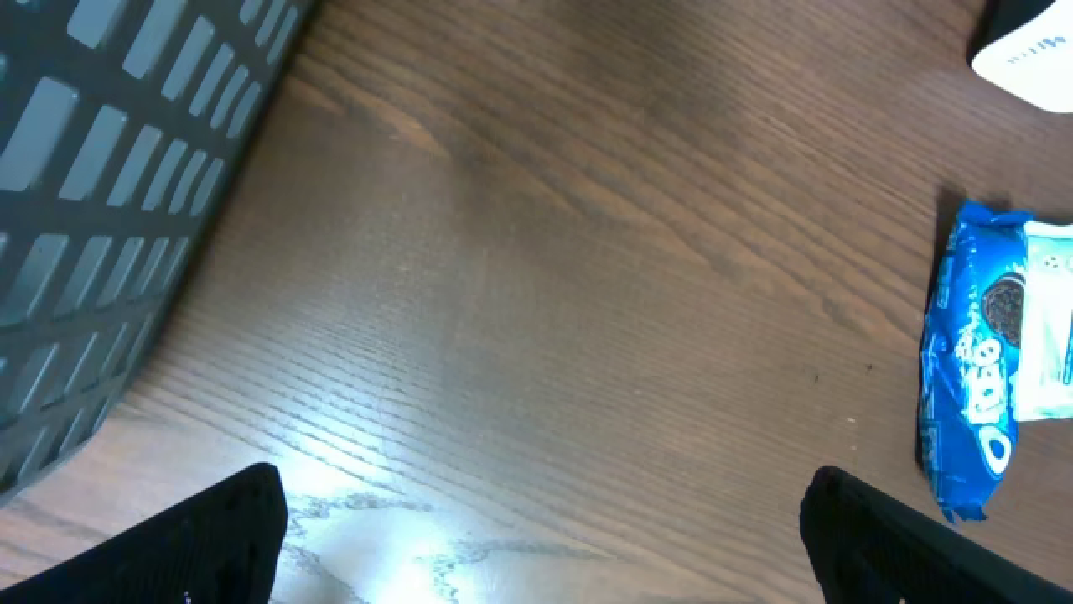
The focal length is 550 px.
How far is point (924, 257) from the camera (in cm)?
35.3
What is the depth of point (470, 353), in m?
0.30
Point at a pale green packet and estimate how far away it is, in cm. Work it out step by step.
Position in the image: (1045, 376)
Edges: (1043, 223), (1043, 418)
Span in pixels = 418 - 223 = 195 px
True span: about 12.5 cm
Distance = focal length * true span / span in pixels = 550 * 12.5 / 195 = 35.3 cm
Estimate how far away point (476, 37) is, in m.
0.29
